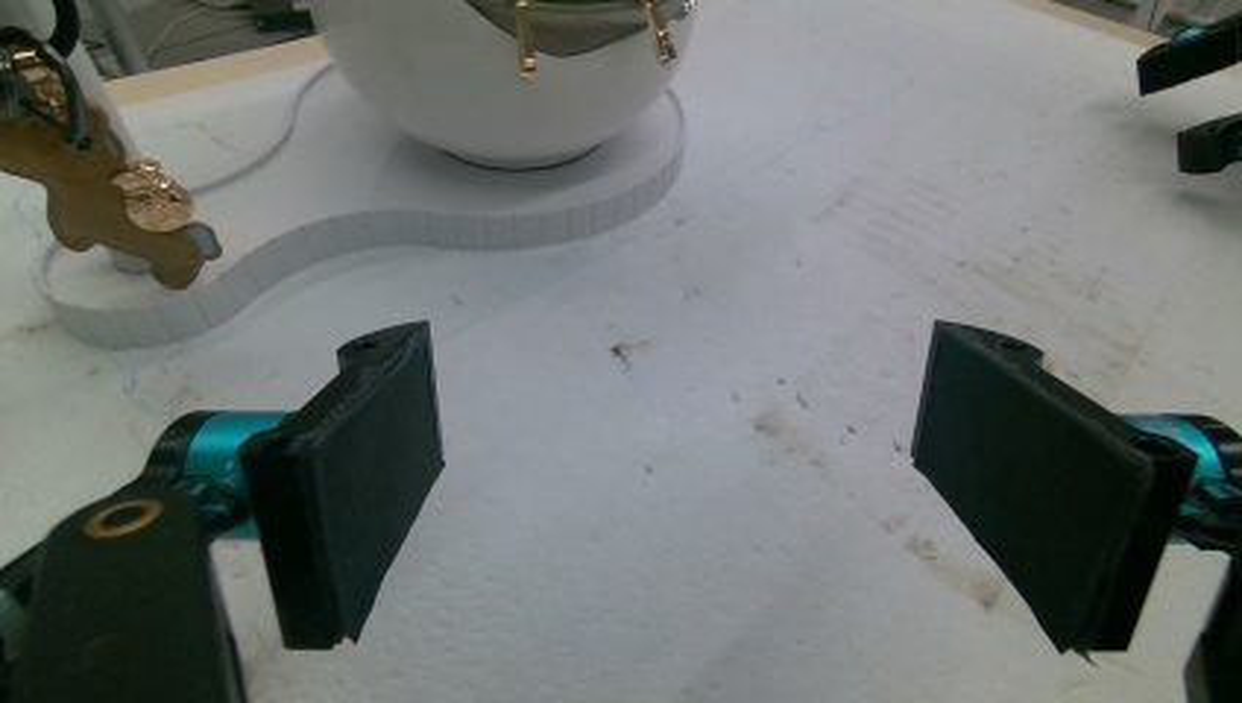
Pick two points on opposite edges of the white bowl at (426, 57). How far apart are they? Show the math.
Actual size ≈ 10.3 cm
Opposite edges: (335, 59), (641, 110)
Size in pixels = √((641 - 335)² + (110 - 59)²) = 310 px
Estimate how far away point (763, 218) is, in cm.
25.8
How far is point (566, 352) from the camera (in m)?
0.20
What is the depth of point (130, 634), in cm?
4.8
